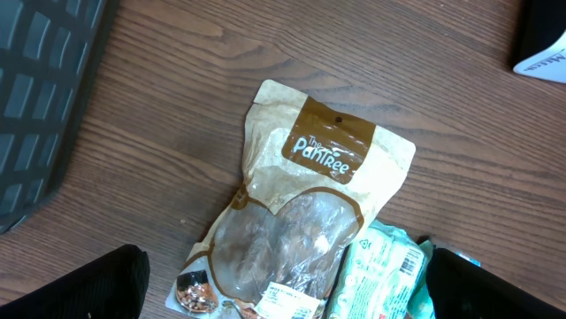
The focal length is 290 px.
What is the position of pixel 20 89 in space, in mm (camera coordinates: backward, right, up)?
(-169, -157, 42)

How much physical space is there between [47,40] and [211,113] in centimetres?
12.7

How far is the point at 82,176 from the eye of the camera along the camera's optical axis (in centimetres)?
26.5

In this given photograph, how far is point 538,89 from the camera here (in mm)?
295

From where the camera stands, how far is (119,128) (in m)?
0.265

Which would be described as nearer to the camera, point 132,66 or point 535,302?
point 535,302

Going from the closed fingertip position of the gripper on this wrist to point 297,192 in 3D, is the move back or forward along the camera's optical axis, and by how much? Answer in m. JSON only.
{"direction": "forward", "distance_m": 0.150}

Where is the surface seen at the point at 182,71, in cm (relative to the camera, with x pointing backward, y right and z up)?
(-26.7, -9.4, 8.3)

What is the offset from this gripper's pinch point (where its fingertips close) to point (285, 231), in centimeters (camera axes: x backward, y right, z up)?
(-14.7, 0.2, -2.6)

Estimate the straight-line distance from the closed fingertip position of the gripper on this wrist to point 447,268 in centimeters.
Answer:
5.1

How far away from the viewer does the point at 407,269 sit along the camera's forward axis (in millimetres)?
271

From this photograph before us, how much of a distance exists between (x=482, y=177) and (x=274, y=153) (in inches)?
8.71

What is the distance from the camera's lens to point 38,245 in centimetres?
26.6

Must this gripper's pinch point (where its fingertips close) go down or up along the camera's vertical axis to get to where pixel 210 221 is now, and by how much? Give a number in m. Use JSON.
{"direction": "down", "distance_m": 0.026}

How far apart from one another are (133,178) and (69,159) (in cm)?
6.0

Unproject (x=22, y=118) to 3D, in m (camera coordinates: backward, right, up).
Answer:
(-0.180, -0.165, 0.027)

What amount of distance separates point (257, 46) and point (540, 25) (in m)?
0.264

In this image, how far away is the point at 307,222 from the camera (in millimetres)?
247

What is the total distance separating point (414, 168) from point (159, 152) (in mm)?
250

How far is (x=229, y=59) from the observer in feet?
0.884

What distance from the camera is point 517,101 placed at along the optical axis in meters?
0.294

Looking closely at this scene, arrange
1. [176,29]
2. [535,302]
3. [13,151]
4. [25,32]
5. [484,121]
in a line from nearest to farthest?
[535,302] → [25,32] → [13,151] → [176,29] → [484,121]

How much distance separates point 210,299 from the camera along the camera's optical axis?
0.824 ft

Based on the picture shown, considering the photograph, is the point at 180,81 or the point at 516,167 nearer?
the point at 180,81

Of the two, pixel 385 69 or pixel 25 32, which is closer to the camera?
pixel 25 32

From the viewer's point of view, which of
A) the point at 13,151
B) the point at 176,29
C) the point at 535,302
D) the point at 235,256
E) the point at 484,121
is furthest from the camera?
the point at 484,121

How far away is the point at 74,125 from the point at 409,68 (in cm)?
31.5
